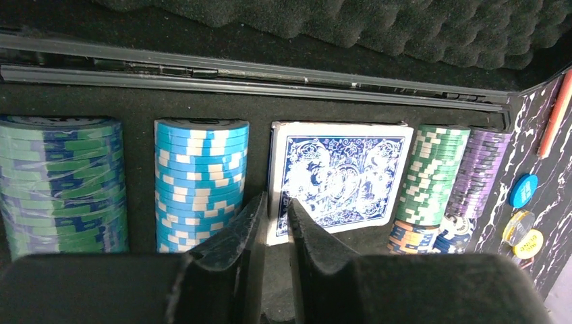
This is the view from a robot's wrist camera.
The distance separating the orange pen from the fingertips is 40 cm.
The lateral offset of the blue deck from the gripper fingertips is 4 cm to the right.
